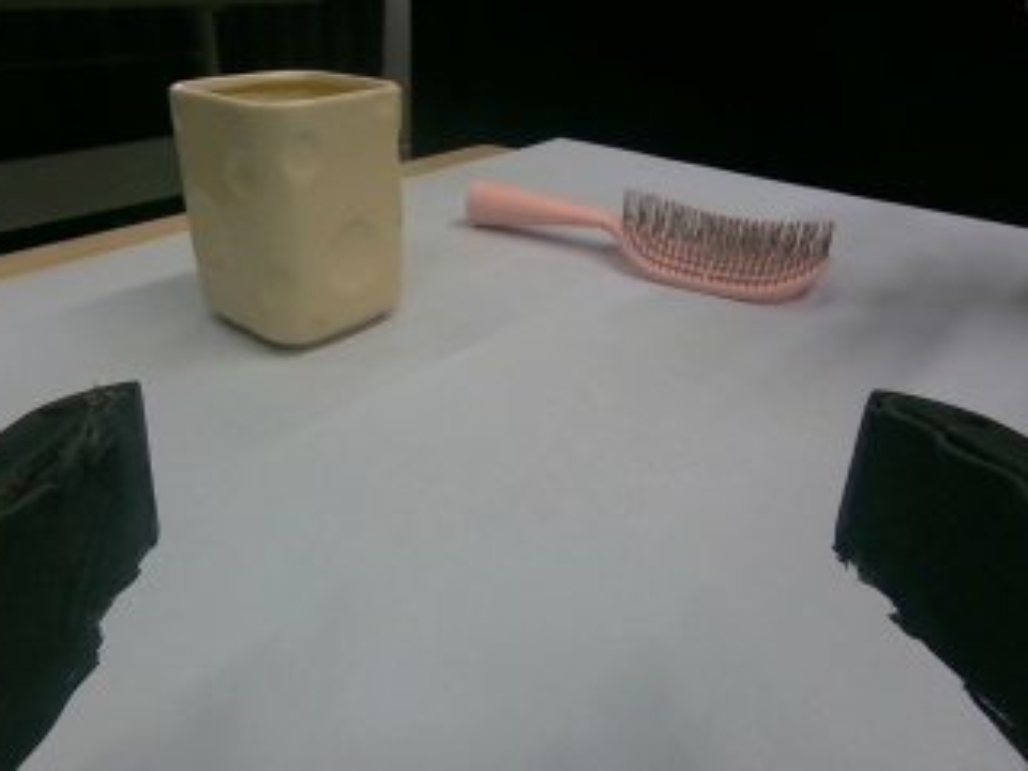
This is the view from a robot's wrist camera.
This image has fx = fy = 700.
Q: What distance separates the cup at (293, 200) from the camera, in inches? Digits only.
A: 11.1
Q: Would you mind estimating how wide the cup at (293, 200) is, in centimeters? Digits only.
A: 9.8
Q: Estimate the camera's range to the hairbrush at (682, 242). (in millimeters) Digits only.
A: 414
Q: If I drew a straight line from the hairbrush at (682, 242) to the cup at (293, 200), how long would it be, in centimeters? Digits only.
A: 24.5
